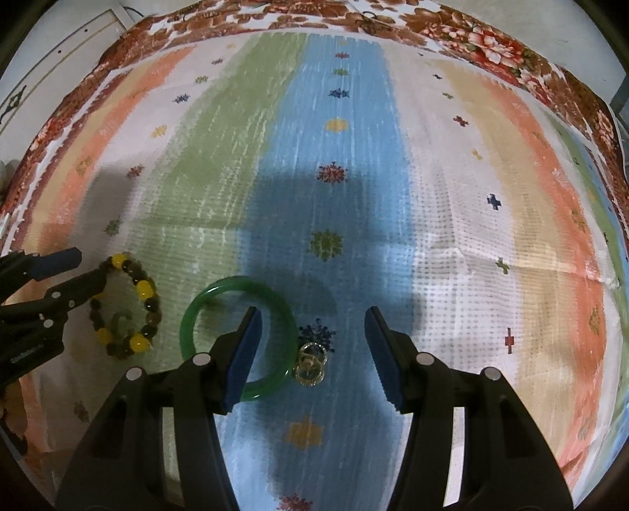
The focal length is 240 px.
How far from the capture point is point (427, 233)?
15.4 cm

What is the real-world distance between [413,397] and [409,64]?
40.1cm

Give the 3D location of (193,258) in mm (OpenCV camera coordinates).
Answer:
(-82, 3, 149)

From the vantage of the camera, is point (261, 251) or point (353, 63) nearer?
point (261, 251)

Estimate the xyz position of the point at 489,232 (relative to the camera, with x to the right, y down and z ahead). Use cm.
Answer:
(14.0, -1.7, 15.6)

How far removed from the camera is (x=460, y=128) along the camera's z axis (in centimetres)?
20.1

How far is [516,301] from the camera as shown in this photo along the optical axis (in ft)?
0.445

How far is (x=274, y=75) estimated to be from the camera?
23.1cm

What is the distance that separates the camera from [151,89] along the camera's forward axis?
243mm

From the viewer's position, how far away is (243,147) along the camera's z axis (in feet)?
0.606

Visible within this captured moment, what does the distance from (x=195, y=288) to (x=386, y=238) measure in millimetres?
129

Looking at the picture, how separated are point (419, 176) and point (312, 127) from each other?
0.331ft

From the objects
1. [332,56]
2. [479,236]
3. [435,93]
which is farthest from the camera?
[332,56]

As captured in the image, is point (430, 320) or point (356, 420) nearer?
point (356, 420)

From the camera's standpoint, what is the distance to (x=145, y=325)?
5.01 inches

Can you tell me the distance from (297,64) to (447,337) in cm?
33.7

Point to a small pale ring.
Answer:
(310,371)

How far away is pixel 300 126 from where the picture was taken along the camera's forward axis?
19.3 cm
